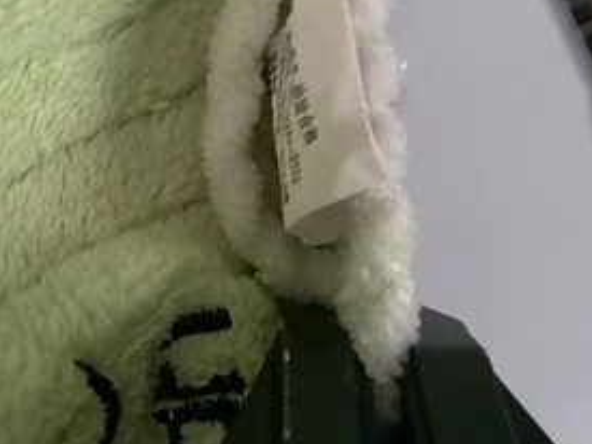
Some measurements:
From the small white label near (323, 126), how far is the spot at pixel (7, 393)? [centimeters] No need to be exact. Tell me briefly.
approx 4cm
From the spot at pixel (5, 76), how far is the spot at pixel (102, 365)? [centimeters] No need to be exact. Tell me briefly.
approx 3cm
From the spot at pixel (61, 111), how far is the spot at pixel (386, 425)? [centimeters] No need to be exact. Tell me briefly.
approx 5cm
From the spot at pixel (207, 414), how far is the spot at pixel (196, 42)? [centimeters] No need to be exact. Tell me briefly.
approx 5cm
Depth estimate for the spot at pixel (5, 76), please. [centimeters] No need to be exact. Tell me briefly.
The camera is 9cm from the spot at pixel (5, 76).
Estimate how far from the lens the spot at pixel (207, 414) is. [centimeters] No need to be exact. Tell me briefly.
Close to 9cm.
